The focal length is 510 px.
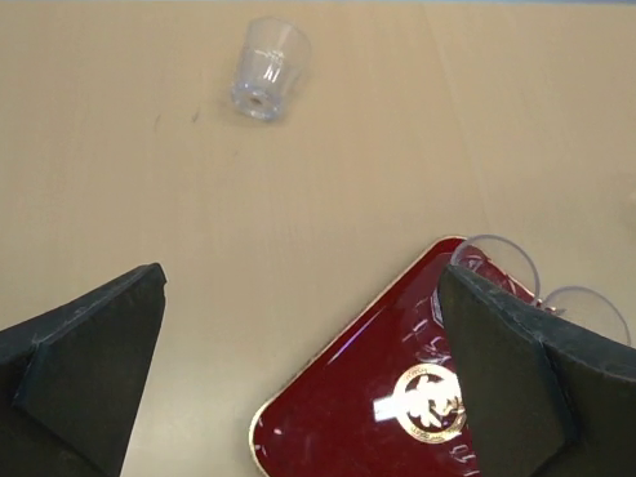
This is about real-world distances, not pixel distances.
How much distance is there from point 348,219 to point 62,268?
0.751ft

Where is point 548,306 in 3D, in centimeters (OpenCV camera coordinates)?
(19.0, 5.6, 41.4)

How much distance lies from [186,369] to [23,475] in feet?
0.954

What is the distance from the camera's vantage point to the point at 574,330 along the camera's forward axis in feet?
0.305

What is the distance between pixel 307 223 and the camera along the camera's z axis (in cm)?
42.3

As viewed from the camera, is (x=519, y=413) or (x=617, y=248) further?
(x=617, y=248)

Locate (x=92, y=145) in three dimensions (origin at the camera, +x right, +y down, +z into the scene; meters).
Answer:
(-0.196, -0.081, 0.434)

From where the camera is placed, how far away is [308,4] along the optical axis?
536 millimetres

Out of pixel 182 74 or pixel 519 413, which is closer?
pixel 519 413

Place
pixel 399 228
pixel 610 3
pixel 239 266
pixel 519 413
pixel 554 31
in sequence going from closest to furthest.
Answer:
pixel 519 413 → pixel 239 266 → pixel 399 228 → pixel 554 31 → pixel 610 3

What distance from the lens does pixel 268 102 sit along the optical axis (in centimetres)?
44.1

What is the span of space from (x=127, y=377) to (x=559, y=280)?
0.392 m

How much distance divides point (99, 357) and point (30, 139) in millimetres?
394

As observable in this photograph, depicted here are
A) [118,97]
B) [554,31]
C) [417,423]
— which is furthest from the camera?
[554,31]

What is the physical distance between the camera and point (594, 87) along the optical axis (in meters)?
0.527

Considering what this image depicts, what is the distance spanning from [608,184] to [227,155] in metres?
0.358

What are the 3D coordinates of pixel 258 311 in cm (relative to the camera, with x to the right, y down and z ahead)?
(-4.5, 5.5, 38.7)

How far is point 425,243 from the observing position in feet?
1.400

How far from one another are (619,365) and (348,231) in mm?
351

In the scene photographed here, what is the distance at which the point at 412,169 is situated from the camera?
0.457 meters

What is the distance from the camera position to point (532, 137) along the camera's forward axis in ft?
1.602

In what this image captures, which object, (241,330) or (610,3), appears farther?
(610,3)

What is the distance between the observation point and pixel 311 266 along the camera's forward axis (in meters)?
0.407
